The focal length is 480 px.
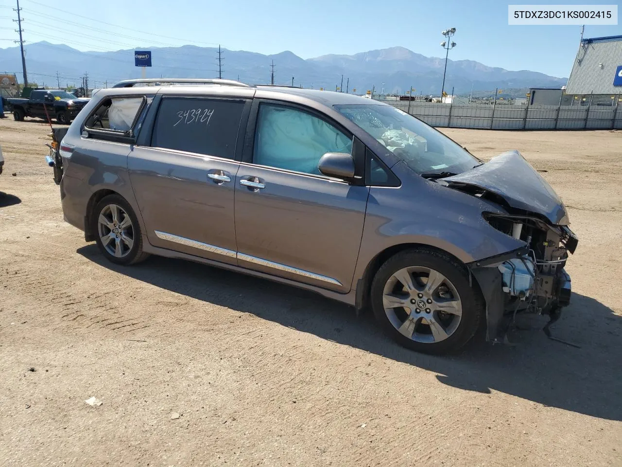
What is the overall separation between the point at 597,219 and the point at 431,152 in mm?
4992

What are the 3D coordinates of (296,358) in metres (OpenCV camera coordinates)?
(-0.11, 0.90, 3.47)

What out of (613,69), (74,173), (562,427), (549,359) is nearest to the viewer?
(562,427)

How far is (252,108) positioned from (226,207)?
896mm

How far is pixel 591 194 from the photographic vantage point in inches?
378

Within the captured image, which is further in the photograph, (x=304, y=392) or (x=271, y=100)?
(x=271, y=100)

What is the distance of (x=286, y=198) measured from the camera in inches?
152

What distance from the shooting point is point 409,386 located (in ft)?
10.4

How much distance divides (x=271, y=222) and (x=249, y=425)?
1709mm

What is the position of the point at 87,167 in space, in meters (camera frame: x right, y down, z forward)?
(-2.36, -0.70, 5.08)

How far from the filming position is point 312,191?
377cm

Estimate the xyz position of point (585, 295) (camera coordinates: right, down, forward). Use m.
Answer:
(2.70, 0.60, 4.73)

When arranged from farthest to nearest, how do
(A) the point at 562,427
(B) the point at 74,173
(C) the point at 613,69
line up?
(C) the point at 613,69 → (B) the point at 74,173 → (A) the point at 562,427

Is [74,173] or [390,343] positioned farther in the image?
[74,173]

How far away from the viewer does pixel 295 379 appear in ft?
10.5

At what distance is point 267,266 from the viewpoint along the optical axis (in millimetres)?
4113

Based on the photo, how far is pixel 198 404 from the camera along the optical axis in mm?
2912

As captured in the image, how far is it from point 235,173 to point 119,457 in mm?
2373

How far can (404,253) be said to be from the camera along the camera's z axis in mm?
3482

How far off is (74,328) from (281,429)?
2049 mm

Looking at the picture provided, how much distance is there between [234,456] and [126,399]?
867 millimetres

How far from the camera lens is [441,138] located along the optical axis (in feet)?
15.3

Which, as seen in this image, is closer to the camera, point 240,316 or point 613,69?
point 240,316
